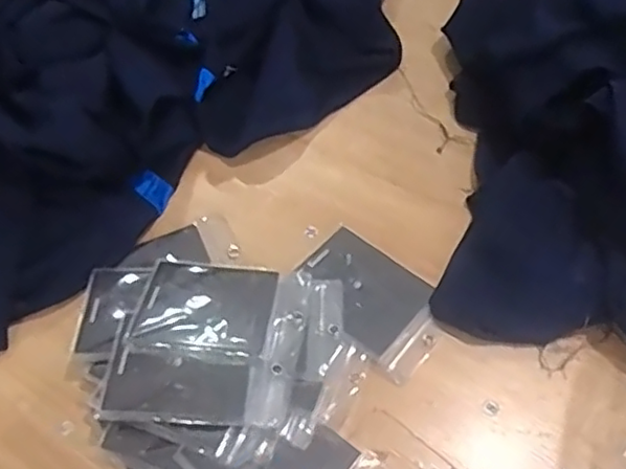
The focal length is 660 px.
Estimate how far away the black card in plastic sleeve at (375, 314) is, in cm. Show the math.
Opposite edges: (320, 245), (428, 357)
Actual span ≈ 12.6 cm
Span in the image = √((428 - 320)² + (357 - 245)²) = 156 px
Distance from the camera = focal length · actual span / span in the image = 660 · 12.6 / 156 = 53.3 cm
